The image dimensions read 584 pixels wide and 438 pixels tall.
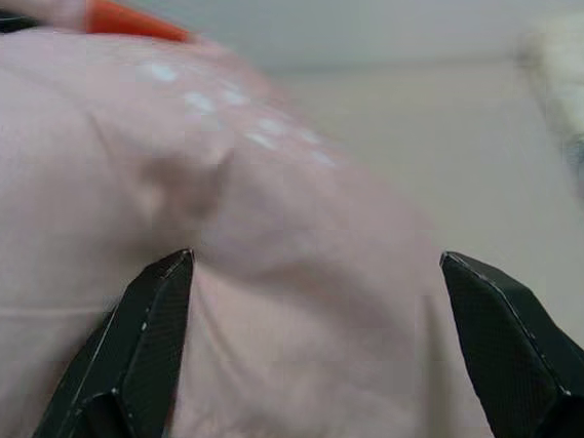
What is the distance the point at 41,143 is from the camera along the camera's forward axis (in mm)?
82

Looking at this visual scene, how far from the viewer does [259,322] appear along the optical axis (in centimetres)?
11.2

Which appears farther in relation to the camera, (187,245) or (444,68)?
(444,68)

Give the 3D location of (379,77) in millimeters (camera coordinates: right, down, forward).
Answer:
(188, -306, 892)

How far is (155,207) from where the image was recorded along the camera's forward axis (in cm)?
10.0

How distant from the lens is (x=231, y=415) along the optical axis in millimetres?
101

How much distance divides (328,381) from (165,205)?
6.5cm

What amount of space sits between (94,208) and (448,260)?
0.087m

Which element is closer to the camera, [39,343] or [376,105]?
[39,343]

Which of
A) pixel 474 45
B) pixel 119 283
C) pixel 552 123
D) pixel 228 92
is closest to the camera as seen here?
pixel 119 283

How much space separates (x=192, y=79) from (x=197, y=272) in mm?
79

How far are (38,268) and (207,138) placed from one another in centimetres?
5.5

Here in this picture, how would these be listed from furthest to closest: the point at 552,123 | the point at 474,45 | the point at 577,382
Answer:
the point at 474,45
the point at 552,123
the point at 577,382

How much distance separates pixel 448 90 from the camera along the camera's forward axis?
0.830 metres

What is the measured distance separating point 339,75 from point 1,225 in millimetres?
921

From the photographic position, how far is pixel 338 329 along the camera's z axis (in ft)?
0.391

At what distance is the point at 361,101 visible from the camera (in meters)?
0.837

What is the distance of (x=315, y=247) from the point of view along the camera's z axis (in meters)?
0.119

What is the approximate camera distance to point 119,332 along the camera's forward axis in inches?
2.90

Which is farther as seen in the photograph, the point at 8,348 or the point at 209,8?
the point at 209,8

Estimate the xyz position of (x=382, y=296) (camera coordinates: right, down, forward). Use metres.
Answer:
(0.027, 0.023, 0.125)

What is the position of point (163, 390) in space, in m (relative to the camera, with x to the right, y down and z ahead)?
(-0.024, 0.032, 0.079)
